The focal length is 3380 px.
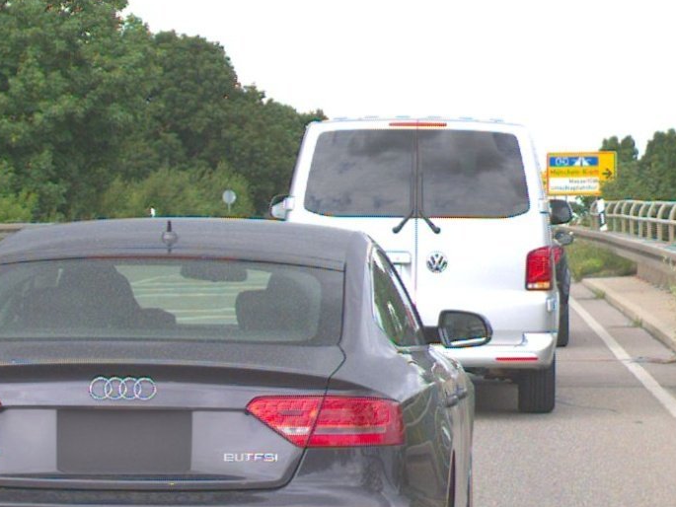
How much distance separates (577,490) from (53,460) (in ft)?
25.1

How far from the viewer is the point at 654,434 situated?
68.0 feet

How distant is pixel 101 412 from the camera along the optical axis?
31.5ft

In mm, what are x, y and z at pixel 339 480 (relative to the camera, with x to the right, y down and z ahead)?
(6, 631, 9485)

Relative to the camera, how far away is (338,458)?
951 cm

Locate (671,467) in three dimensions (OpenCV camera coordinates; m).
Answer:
(1.81, 1.15, 18.35)

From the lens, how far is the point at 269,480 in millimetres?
9455

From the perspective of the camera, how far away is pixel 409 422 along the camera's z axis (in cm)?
964

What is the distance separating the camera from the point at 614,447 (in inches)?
771

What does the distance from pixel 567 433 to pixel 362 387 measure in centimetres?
1134

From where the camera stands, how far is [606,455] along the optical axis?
19.1 meters

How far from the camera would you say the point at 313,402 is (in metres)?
9.51

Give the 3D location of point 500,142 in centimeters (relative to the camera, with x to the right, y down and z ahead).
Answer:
(105, -71, 2172)

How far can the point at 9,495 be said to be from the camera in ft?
31.2
